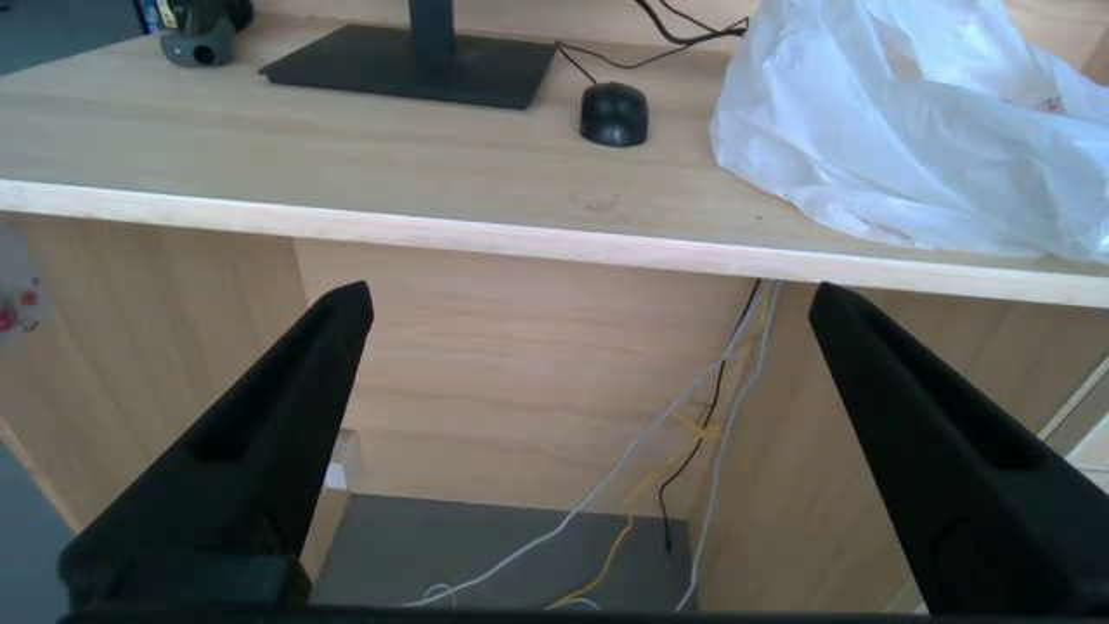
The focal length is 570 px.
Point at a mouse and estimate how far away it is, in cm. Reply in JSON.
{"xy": [614, 103], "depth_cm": 39.7}
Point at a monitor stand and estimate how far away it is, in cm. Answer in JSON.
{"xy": [421, 63], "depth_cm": 48.8}
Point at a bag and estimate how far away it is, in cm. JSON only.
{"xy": [898, 118], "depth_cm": 28.6}
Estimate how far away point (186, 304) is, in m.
0.602
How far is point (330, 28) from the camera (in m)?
0.579
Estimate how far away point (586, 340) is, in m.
0.888
